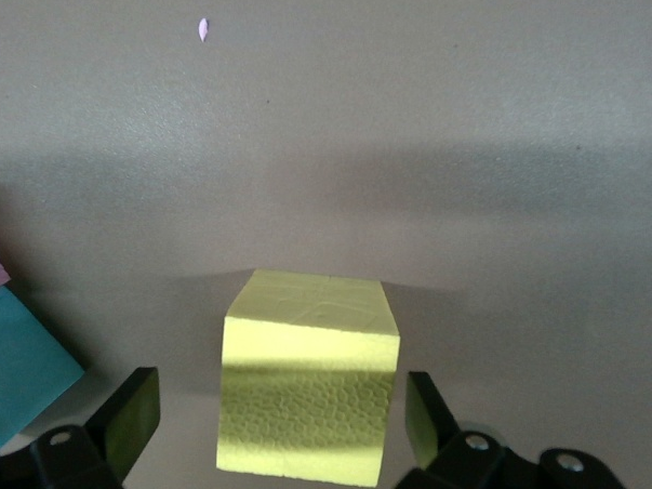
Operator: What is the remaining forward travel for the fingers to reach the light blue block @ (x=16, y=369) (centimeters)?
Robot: 2.3 cm
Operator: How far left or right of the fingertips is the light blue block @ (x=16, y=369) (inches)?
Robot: 4.8 in to the left
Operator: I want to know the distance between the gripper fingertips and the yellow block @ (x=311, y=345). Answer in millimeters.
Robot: 36 mm
